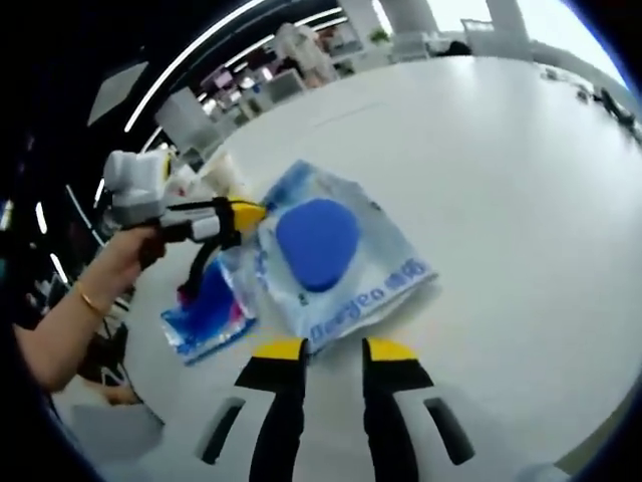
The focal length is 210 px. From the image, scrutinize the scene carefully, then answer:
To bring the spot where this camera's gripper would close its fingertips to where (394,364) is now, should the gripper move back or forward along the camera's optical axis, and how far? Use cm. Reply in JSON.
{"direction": "back", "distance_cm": 4.4}

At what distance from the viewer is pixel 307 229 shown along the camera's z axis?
20.2 cm

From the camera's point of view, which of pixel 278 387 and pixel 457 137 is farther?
pixel 457 137

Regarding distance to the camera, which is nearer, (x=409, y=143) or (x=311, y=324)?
(x=311, y=324)

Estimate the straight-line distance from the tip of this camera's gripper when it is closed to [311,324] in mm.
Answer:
29

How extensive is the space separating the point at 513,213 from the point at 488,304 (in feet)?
0.292

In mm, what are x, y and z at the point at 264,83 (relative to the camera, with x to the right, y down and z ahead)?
(-722, -1737, 1728)

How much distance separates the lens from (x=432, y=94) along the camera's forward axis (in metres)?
0.325

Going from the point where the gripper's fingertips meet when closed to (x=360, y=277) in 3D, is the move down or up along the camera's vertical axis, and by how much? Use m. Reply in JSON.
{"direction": "up", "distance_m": 0.031}

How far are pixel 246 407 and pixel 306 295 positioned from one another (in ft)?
0.386

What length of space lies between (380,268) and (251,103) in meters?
4.164

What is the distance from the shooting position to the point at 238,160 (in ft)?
1.703

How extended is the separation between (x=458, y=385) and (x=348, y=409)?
72 millimetres

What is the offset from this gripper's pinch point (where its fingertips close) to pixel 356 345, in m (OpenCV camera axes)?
(0.006, 0.014, 0.006)

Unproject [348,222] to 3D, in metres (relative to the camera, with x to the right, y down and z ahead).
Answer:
(0.015, -0.020, 0.185)

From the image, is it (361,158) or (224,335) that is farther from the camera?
(361,158)

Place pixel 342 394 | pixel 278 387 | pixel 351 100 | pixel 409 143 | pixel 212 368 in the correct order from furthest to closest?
pixel 351 100 > pixel 409 143 > pixel 212 368 > pixel 342 394 > pixel 278 387

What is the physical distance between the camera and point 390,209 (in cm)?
19.2

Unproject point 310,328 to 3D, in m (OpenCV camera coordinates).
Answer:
(-0.014, 0.058, 0.138)

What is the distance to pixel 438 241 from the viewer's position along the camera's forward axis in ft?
0.502

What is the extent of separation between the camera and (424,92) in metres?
0.343

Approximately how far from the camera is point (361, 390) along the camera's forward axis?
0.372ft

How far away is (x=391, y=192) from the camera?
20.5cm

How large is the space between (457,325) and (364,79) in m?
0.802

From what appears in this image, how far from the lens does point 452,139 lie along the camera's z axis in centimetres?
21.9

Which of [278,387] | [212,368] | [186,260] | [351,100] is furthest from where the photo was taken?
[351,100]

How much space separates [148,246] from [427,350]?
276 mm
